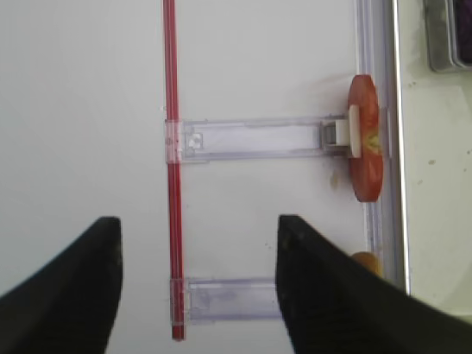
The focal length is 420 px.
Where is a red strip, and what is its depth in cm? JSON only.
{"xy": [172, 91], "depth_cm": 37.3}
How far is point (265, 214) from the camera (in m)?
0.365
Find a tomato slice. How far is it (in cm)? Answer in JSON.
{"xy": [365, 168], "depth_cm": 30.4}
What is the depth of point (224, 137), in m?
0.369
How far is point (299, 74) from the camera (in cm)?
36.4
